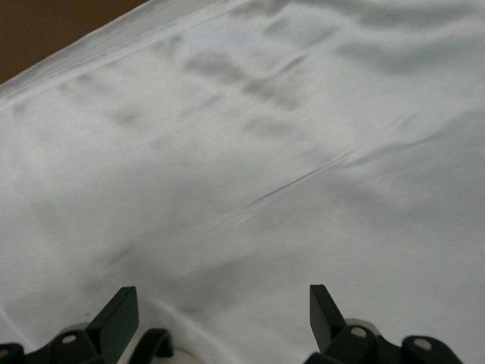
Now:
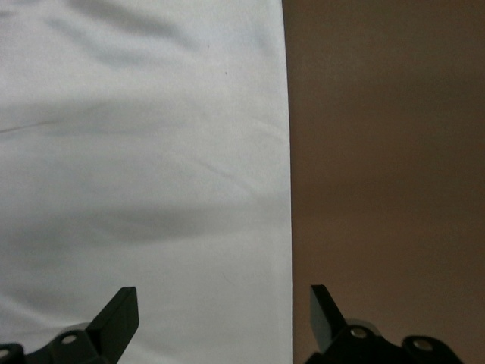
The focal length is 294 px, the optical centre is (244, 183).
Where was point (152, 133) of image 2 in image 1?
[463, 125]
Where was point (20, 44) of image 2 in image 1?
[317, 78]
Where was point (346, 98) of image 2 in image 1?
out of view
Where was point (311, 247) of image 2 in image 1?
out of view
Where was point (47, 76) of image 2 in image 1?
[344, 101]
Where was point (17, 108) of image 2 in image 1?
[320, 143]
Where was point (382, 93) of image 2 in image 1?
out of view
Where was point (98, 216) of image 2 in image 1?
[414, 237]
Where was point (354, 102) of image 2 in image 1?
out of view
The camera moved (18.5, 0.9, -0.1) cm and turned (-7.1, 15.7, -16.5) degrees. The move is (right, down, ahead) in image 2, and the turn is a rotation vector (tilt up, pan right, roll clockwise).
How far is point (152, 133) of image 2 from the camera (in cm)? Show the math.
In image 1: (463, 125)
Lens distortion: small
With the camera's turn undone = (463, 125) rotated by (7.1, -15.7, 16.5) degrees = (371, 144)
Shift in x = 371 - 152 = 219 px
Pixels from centre = 371 - 244 = 127 px
Depth = (focal length · move right - pixels from centre · move ahead) / shift = (294 · 18.5 - 127 · (-0.1)) / 219 = (5439 - (-12.7)) / 219 = 5451.7 / 219 = 24.9 cm
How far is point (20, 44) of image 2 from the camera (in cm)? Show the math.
In image 1: (317, 78)
Lens distortion: small
With the camera's turn undone = (317, 78) rotated by (7.1, -15.7, 16.5) degrees = (269, 55)
Shift in x = 269 - 20 = 249 px
Pixels from centre = 269 - 244 = 25 px
Depth = (focal length · move right - pixels from centre · move ahead) / shift = (294 · 18.5 - 25 · (-0.1)) / 249 = (5439 - (-2.5)) / 249 = 5441.5 / 249 = 21.9 cm
